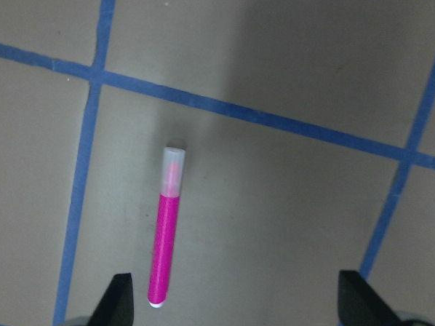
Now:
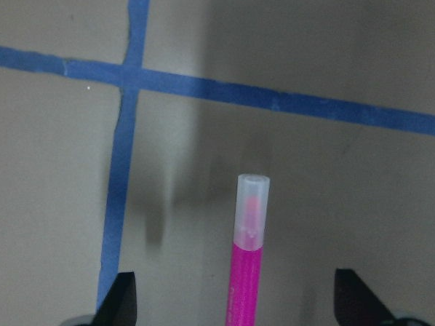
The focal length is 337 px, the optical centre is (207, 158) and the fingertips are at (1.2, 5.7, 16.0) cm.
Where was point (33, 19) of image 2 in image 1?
[34, 30]
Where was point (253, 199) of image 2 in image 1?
[173, 163]
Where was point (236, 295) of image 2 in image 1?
[160, 227]
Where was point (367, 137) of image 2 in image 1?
[251, 130]
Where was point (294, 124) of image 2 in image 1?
[203, 117]
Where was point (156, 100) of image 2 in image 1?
[113, 92]
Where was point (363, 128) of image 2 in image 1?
[249, 124]
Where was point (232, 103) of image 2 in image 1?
[162, 99]
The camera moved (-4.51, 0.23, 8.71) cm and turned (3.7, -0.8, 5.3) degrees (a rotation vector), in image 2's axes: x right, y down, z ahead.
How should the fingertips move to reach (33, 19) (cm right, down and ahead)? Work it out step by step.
Same point in image 1: (34, 30)
Lens distortion: small
Corrected for the turn = (34, 30) rotated by (-3.7, 0.8, -5.3) degrees = (34, 71)
Disparity in y = 71 - 19 = 52 px
Pixels from centre = 71 - 158 = -87 px
Depth = (focal length * move down - pixels from centre * move ahead) / disparity = (337 * 0.23 - (-87) * 8.71) / 52 = (77.51 - (-757.77)) / 52 = 835.28 / 52 = 16.1 cm
Right of the camera = (x - centre x) * depth / focal length = (33 - 207) * 16.1 / 337 = -8.3 cm
Down from the camera = (y - centre y) * depth / focal length = (19 - 158) * 16.1 / 337 = -6.6 cm
From the fingertips = (right, down, depth) - fingertips = (-8.3, -6.6, 16.1) - (1.2, 5.7, 16.0) = (-9.5, -12.3, 0.1) cm
Between the fingers? no
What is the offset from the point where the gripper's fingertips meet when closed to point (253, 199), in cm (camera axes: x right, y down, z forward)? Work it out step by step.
Same point in image 1: (173, 163)
Lens distortion: small
Corrected for the turn = (173, 163) rotated by (-3.7, 0.8, -5.3) degrees = (179, 188)
Disparity in x = 179 - 253 = -74 px
Pixels from centre = 179 - 207 = -28 px
Depth = (focal length * move right - pixels from centre * move ahead) / disparity = (337 * (-4.51) - (-28) * 8.71) / (-74) = (-1519.87 - (-243.88)) / (-74) = -1275.99 / (-74) = 17.2 cm
Right of the camera = (x - centre x) * depth / focal length = (253 - 207) * 17.2 / 337 = 2.3 cm
Down from the camera = (y - centre y) * depth / focal length = (199 - 158) * 17.2 / 337 = 2.1 cm
From the fingertips = (right, down, depth) - fingertips = (2.3, 2.1, 17.2) - (1.2, 5.7, 16.0) = (1.1, -3.6, 1.2) cm
Between the fingers? no
